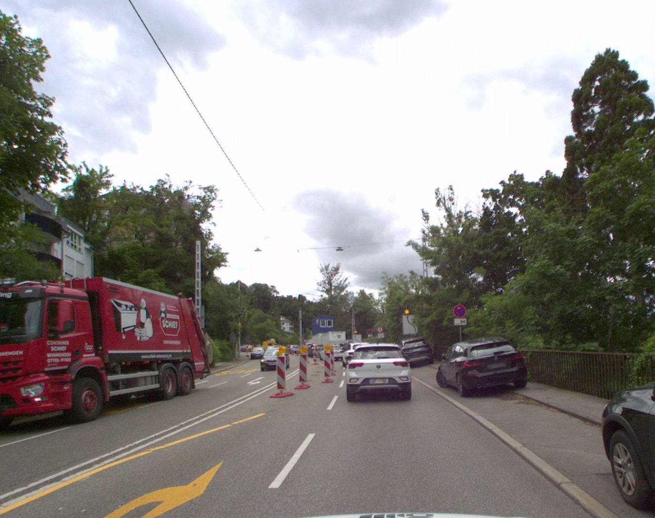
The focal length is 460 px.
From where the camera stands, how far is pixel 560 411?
777cm

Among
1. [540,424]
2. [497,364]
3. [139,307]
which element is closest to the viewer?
[540,424]

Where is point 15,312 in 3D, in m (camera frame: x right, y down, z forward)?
(-7.73, 1.45, 12.75)

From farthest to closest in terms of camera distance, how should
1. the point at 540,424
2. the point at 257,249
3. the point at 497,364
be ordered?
the point at 257,249 → the point at 497,364 → the point at 540,424

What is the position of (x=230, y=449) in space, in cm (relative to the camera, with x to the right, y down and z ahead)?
(-144, 281, 680)

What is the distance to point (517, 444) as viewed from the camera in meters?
5.78

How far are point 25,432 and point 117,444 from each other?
4212mm

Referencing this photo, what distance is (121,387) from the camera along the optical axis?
1268 centimetres

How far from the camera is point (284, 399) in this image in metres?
13.4

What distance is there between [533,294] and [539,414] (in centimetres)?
841

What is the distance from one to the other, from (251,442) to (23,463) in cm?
315

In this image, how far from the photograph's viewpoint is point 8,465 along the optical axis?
273 inches

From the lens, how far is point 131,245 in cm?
4926

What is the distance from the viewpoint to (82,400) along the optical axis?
1129cm

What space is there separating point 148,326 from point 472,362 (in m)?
9.74

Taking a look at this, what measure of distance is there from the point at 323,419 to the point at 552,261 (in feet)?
33.4

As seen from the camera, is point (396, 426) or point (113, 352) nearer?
point (396, 426)

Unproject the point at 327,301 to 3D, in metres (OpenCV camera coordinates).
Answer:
(0.29, 6.97, 76.18)

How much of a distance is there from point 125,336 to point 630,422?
12.8 meters

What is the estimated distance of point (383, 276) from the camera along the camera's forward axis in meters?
52.5

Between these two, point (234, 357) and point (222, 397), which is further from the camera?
point (234, 357)

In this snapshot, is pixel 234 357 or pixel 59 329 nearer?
pixel 59 329

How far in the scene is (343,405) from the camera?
1111 centimetres
